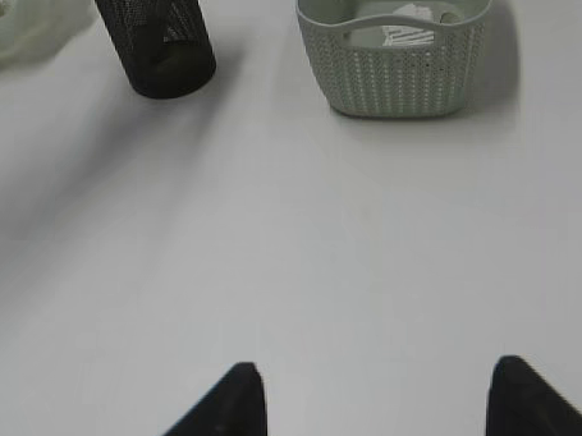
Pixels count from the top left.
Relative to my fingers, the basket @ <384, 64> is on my right.
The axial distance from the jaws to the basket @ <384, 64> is 39.3 cm.
